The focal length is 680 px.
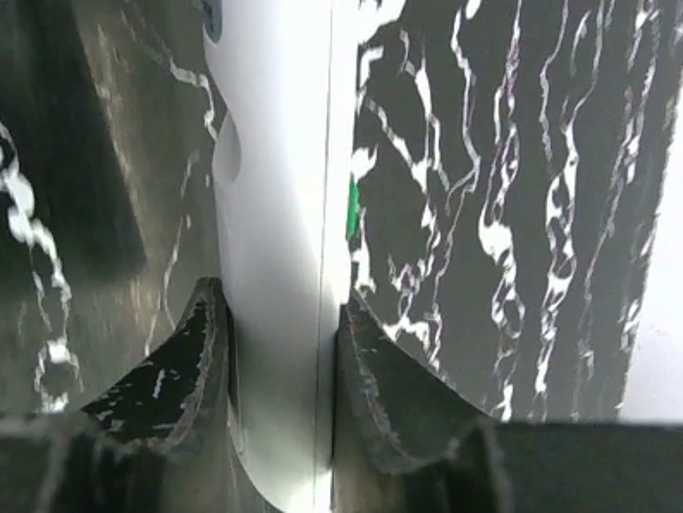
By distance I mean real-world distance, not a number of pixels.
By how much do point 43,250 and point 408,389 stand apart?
0.112 metres

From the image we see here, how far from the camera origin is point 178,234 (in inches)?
7.47

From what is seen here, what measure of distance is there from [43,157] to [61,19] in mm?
32

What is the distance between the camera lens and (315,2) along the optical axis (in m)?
0.083

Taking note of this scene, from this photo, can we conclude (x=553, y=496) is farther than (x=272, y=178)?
No

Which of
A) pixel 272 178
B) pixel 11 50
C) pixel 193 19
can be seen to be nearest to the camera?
pixel 272 178

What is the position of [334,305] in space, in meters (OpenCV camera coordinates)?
(-0.001, 0.008, 0.111)

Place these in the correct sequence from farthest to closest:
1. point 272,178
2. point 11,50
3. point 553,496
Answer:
point 11,50
point 272,178
point 553,496

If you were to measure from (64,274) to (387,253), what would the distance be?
0.126 meters

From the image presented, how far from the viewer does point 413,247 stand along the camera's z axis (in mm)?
269

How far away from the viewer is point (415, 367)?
0.323ft

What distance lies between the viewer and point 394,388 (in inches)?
3.56

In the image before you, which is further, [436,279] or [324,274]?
[436,279]

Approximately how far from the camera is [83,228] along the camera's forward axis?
0.169 metres

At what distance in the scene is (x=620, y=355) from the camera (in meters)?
0.468

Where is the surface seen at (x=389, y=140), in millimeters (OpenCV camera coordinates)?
(17, -41, 240)

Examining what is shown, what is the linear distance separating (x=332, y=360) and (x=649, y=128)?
352 millimetres

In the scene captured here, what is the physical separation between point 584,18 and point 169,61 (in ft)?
0.699

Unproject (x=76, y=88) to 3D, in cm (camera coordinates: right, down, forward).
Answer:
(-6.4, -4.0, 15.6)

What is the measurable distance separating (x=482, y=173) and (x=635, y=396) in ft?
1.078

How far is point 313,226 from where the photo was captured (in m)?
0.100

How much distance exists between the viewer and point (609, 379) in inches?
18.44
